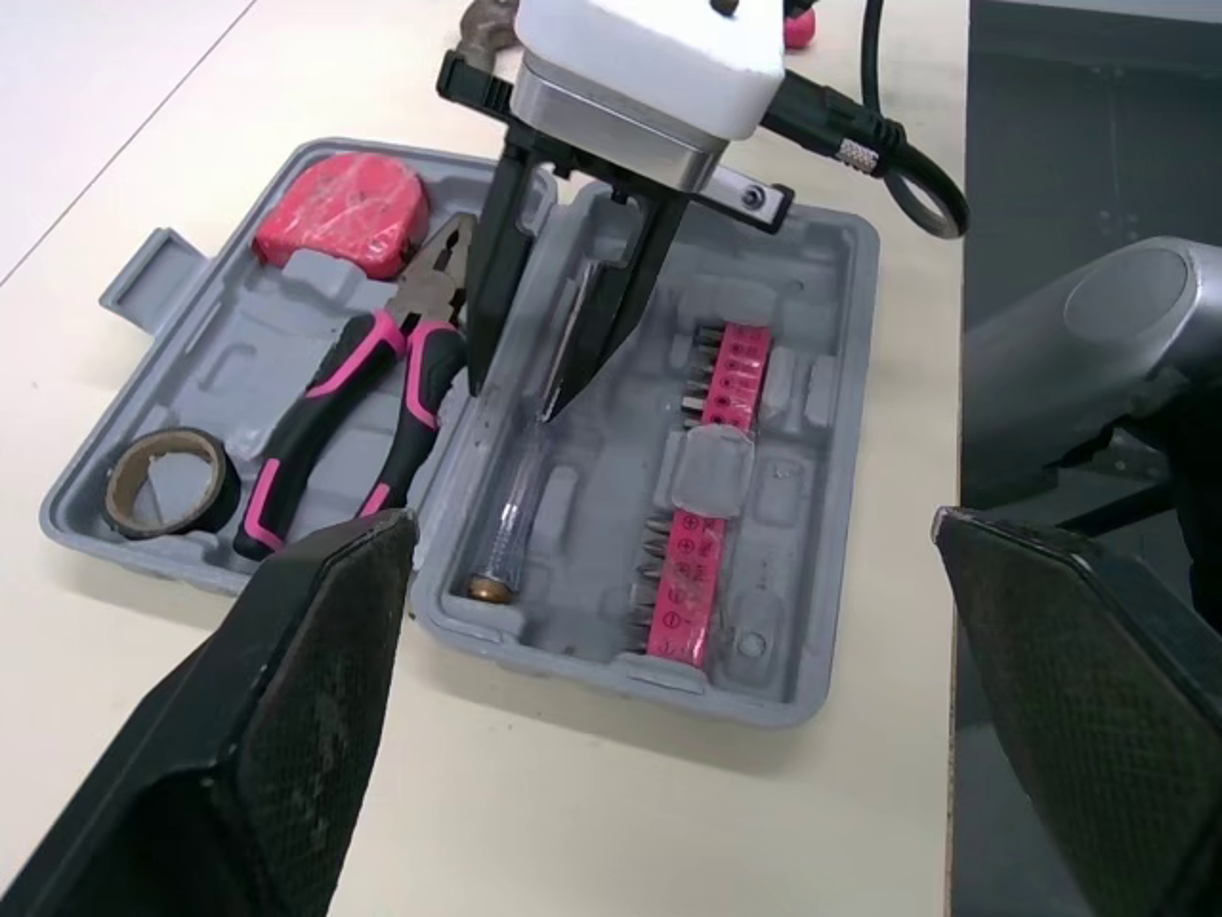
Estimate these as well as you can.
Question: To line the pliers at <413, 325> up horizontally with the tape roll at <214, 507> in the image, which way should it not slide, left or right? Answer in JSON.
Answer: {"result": "right"}

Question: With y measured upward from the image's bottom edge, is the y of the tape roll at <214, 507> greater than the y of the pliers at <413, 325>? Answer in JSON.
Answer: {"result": "no"}

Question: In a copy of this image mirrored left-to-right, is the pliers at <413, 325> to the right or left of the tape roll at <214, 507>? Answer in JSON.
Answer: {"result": "left"}

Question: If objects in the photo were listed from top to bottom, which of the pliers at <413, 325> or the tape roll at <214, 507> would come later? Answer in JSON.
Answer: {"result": "the tape roll"}

